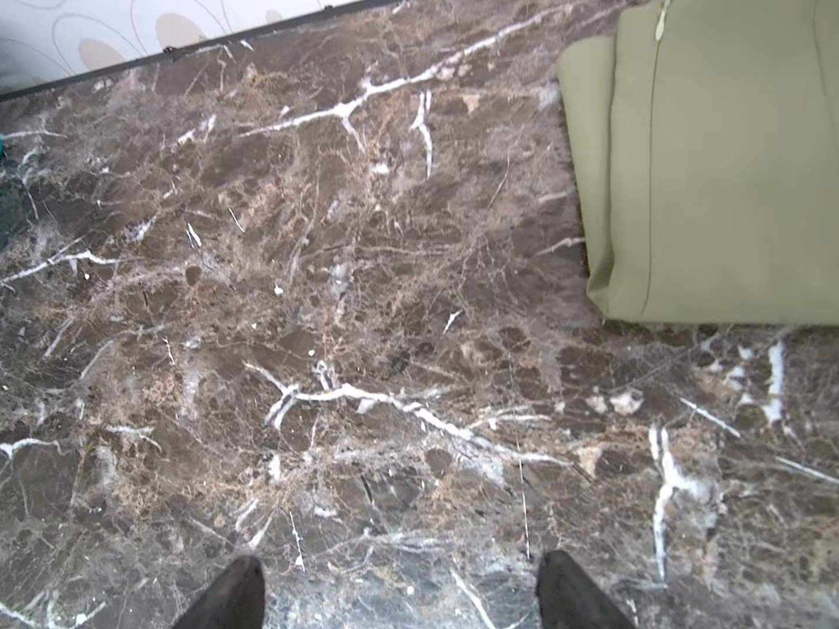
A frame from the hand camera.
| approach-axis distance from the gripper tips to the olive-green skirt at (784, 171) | 15.4 cm |
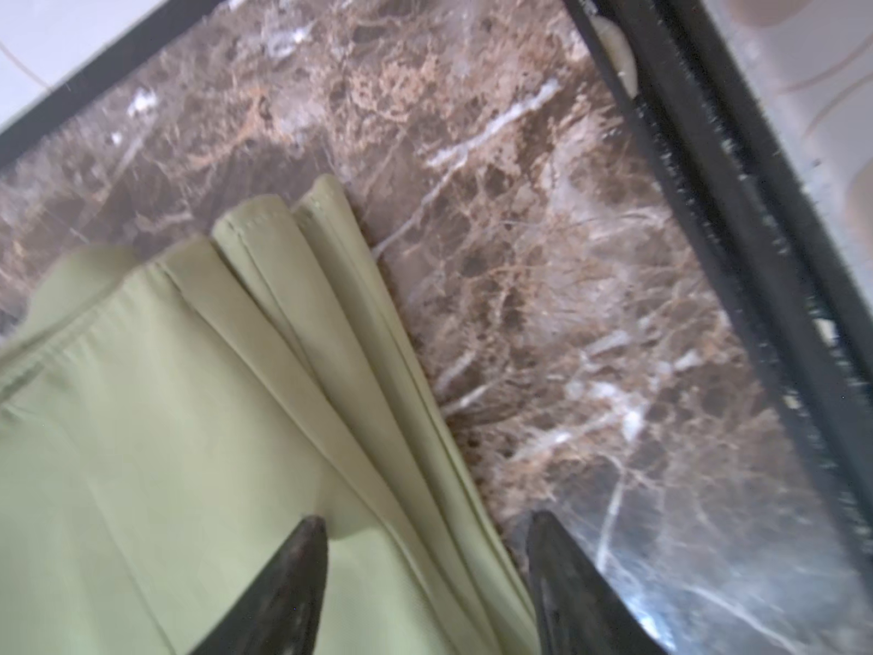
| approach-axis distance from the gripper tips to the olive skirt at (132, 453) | 1.7 cm |
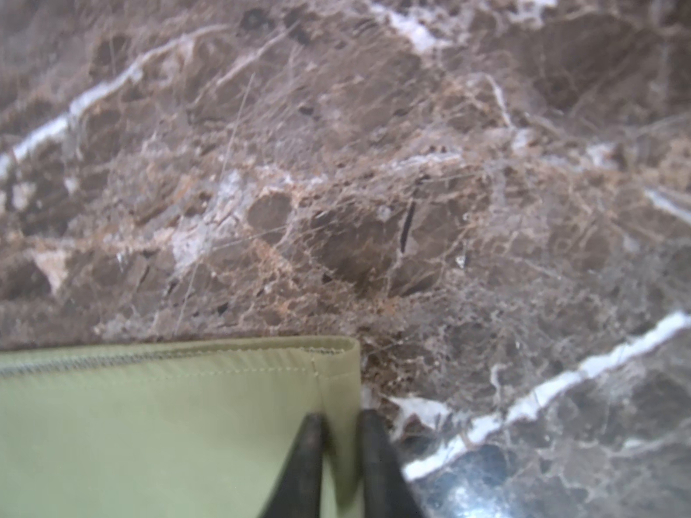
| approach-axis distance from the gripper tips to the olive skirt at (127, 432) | 0.6 cm |
